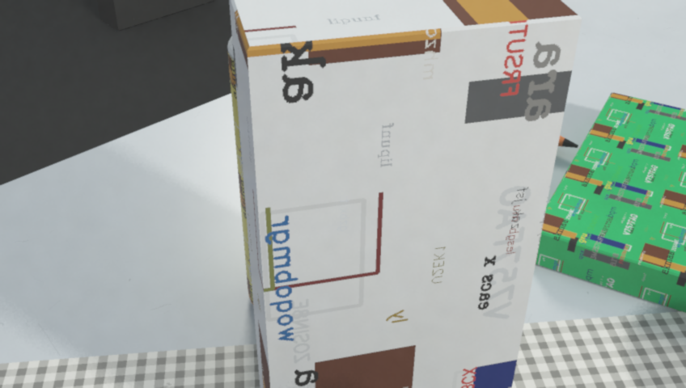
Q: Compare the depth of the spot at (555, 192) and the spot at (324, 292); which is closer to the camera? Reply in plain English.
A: The spot at (324, 292) is nearer the lens.
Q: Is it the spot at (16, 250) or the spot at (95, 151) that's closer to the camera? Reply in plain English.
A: The spot at (16, 250) is in front.
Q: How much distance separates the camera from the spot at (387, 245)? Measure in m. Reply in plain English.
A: Around 0.249 m.
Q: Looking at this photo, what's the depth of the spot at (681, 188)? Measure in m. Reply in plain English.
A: 0.422 m or so.
